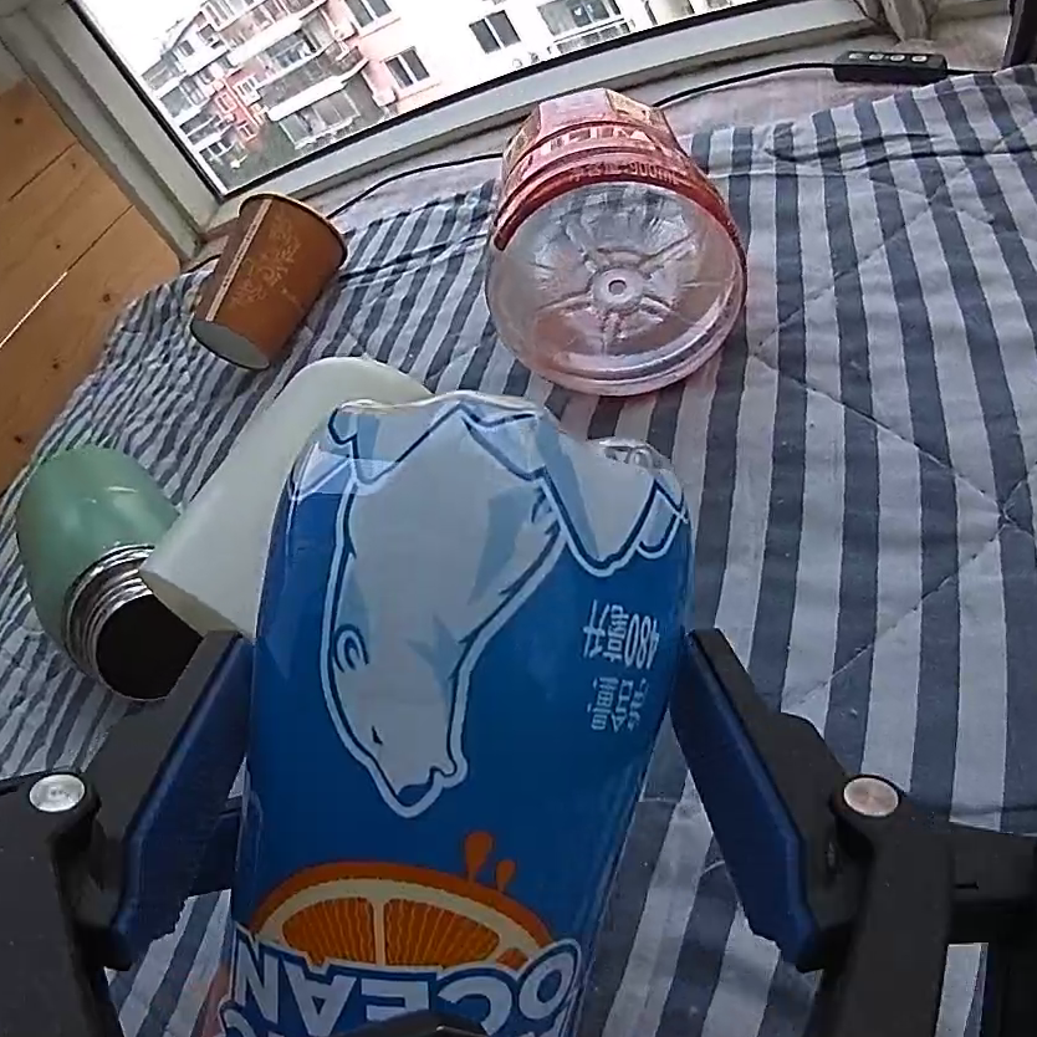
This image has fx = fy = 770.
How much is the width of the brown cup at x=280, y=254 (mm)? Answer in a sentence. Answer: I'd estimate 62 mm.
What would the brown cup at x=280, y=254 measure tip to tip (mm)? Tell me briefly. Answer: About 101 mm, I think.
